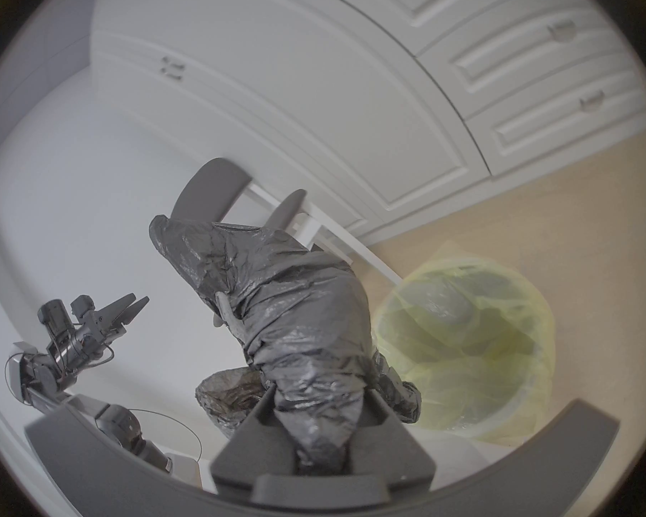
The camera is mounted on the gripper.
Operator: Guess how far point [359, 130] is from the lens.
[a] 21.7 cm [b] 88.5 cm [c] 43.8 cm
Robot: c
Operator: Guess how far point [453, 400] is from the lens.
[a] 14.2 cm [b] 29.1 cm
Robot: a
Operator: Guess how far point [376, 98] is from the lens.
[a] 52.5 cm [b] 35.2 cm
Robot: b
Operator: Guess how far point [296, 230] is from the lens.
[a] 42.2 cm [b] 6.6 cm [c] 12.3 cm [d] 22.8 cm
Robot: a
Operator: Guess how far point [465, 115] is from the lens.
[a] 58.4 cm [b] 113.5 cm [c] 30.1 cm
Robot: c
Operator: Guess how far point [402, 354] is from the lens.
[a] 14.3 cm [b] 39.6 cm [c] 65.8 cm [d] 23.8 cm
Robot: d
